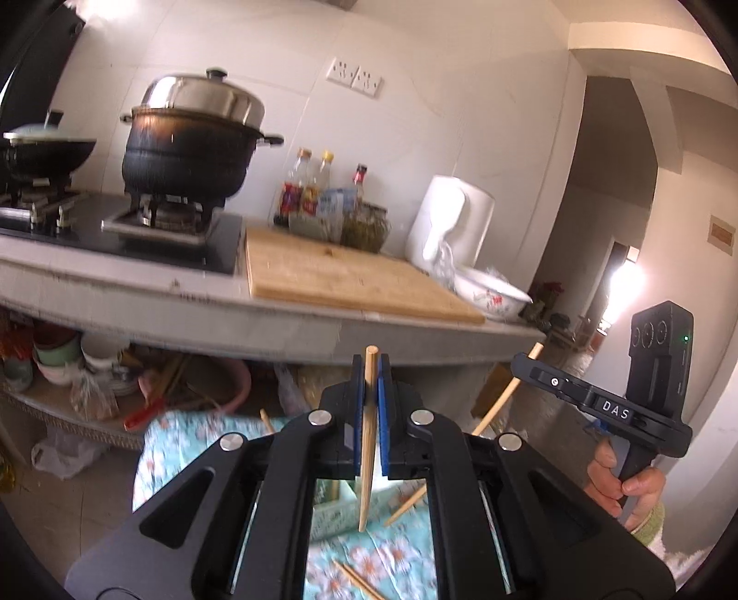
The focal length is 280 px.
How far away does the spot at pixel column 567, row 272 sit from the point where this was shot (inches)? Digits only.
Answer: 154
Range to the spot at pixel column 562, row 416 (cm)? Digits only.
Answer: 188
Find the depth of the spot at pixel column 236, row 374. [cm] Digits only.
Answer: 63
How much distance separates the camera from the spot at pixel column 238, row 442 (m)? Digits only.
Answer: 0.06
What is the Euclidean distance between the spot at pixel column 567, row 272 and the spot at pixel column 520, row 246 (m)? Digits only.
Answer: 3.60
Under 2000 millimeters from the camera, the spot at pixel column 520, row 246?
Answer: yes
